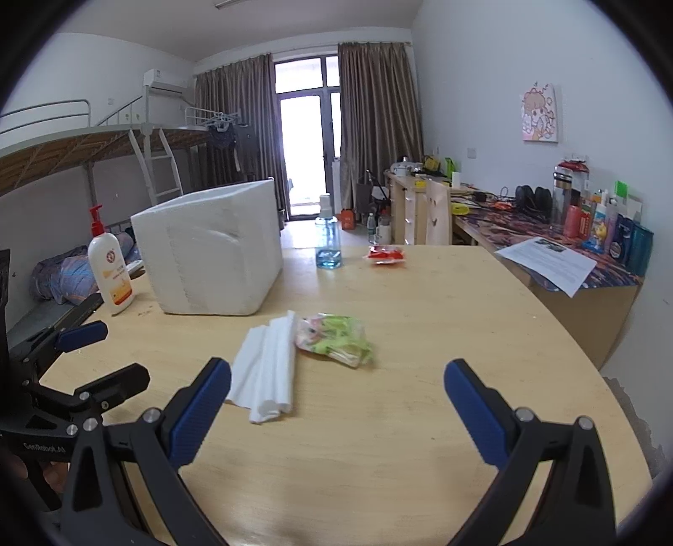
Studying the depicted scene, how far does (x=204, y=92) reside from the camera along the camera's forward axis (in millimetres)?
2748

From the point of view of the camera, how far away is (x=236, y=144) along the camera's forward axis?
2779 millimetres

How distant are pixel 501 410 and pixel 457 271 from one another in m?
0.387

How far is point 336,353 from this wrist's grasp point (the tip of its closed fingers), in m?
0.116

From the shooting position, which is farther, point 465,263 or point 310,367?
point 465,263

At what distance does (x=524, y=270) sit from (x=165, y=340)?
0.618 meters

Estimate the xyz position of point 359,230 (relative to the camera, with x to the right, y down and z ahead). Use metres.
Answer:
(0.276, -0.699, 3.175)

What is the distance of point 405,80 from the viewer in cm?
258.7

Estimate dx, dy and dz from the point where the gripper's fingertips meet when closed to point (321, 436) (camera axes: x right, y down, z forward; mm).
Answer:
(-13, 80, 47)

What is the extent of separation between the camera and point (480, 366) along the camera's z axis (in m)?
0.223

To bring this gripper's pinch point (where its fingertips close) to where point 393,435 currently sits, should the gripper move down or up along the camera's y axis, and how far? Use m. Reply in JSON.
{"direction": "down", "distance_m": 0.079}

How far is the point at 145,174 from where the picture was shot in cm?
131.4

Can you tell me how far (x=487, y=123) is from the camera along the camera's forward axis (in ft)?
4.139

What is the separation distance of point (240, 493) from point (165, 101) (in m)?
4.140

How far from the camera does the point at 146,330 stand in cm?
30.3

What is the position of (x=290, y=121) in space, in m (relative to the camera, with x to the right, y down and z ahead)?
(-0.681, -2.415, 3.182)

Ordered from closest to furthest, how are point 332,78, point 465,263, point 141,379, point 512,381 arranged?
point 141,379
point 512,381
point 465,263
point 332,78

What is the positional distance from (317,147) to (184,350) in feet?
12.266

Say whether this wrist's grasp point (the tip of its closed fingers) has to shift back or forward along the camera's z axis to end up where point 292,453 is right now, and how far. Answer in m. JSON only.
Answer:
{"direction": "forward", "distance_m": 0.033}

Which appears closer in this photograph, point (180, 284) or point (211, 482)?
point (211, 482)

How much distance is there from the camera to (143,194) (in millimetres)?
2330

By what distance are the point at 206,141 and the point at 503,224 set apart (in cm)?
374.2

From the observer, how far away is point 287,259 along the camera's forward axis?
0.501 m

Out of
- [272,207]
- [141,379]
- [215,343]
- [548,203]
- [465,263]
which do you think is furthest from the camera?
[548,203]

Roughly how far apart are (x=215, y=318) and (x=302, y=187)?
3684 millimetres

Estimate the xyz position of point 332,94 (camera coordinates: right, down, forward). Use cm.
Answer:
(-7.0, -274.6, 294.0)

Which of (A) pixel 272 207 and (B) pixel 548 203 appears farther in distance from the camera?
(B) pixel 548 203
